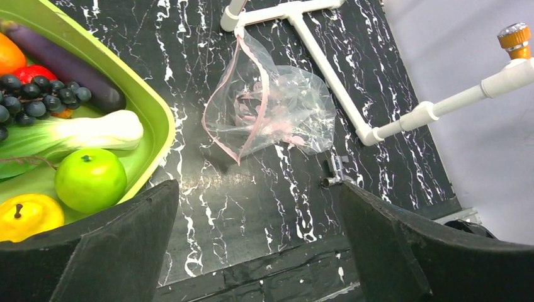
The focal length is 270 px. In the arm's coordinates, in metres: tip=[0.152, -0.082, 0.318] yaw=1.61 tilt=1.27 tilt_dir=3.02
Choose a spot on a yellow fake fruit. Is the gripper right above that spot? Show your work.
Yellow fake fruit: pixel (32, 215)
Spot straight below the gripper: (167, 228)
Gap right in the picture ≈ -0.151 m
Gap up in the picture ≈ 0.002 m
Picture right, in the arm's axes = (cos(yaw), sin(yaw)) = (cos(1.61), sin(1.61)) = (-0.039, 0.999)
Picture up, in the arm's axes = (-sin(yaw), cos(yaw)) = (-0.999, -0.039)
Move = gap right × picture right + gap up × picture up = -0.151 × (-0.039, 0.999) + 0.002 × (-0.999, -0.039) = (0.004, -0.151) m
Goal = tip + move = (0.152, -0.082) + (0.004, -0.151) = (0.156, -0.233) m
Distance to move = √(0.004² + (-0.151)²) = 0.151 m
Lined up (within 0.02 m)? 0.151 ≥ 0.02, so no
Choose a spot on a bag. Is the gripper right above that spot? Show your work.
Bag: pixel (267, 92)
Spot straight below the gripper: (167, 228)
Gap right in the picture ≈ 0.099 m
Gap up in the picture ≈ 0.184 m
Picture right, in the arm's axes = (cos(yaw), sin(yaw)) = (cos(1.61), sin(1.61)) = (-0.039, 0.999)
Picture up, in the arm's axes = (-sin(yaw), cos(yaw)) = (-0.999, -0.039)
Move = gap right × picture right + gap up × picture up = 0.099 × (-0.039, 0.999) + 0.184 × (-0.999, -0.039) = (-0.188, 0.092) m
Goal = tip + move = (0.152, -0.082) + (-0.188, 0.092) = (-0.036, 0.010) m
Distance to move = √((-0.188)² + 0.092²) = 0.209 m
Lined up (within 0.02 m)? 0.209 ≥ 0.02, so no
